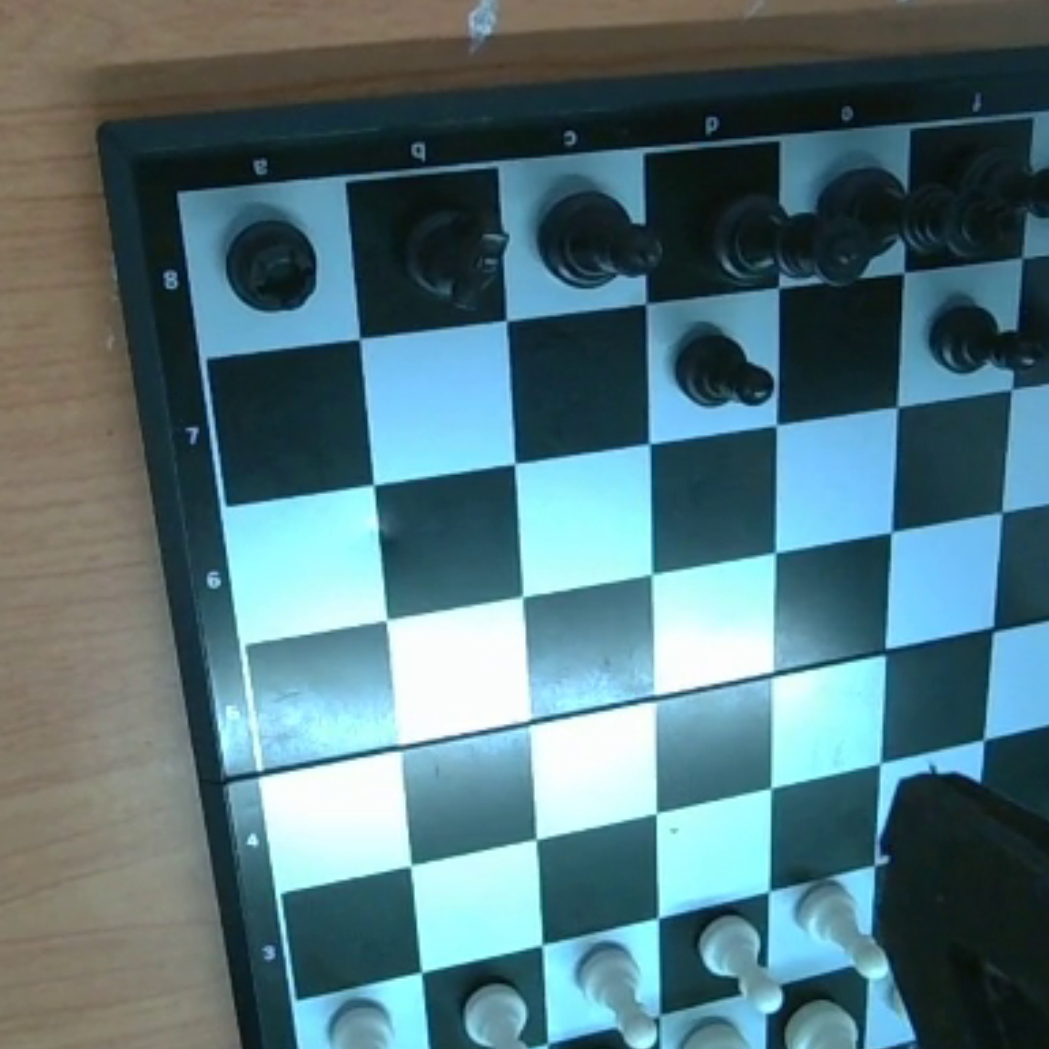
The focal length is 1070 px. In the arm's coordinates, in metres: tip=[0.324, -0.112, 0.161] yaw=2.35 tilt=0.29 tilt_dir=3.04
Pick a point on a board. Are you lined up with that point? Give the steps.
Board: pixel (568, 658)
Spot straight below the gripper: (247, 470)
Offset right in the picture ≈ 0.072 m
Offset up in the picture ≈ -0.050 m
Picture right, in the arm's axes = (cos(yaw), sin(yaw)) = (cos(2.35), sin(2.35)) = (-0.703, 0.711)
Picture up, in the arm's axes = (-sin(yaw), cos(yaw)) = (-0.711, -0.703)
Move = offset right × picture right + offset up × picture up = 0.072 × (-0.703, 0.711) + (-0.050) × (-0.711, -0.703) = (-0.015, 0.086) m
Goal = tip + move = (0.324, -0.112) + (-0.015, 0.086) = (0.309, -0.026) m
Length of the move = √((-0.015)² + 0.086²) = 0.087 m
Lined up (within 0.02 m)? 0.087 ≥ 0.02, so no
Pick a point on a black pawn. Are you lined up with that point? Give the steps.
Black pawn: pixel (712, 369)
Spot straight below the gripper: (247, 470)
Offset right in the picture ≈ 0.100 m
Offset up in the picture ≈ 0.018 m
Picture right, in the arm's axes = (cos(yaw), sin(yaw)) = (cos(2.35), sin(2.35)) = (-0.703, 0.711)
Picture up, in the arm's axes = (-sin(yaw), cos(yaw)) = (-0.711, -0.703)
Move = offset right × picture right + offset up × picture up = 0.100 × (-0.703, 0.711) + 0.018 × (-0.711, -0.703) = (-0.083, 0.058) m
Goal = tip + move = (0.324, -0.112) + (-0.083, 0.058) = (0.241, -0.054) m
Length of the move = √((-0.083)² + 0.058²) = 0.101 m
Lined up (within 0.02 m)? 0.101 ≥ 0.02, so no
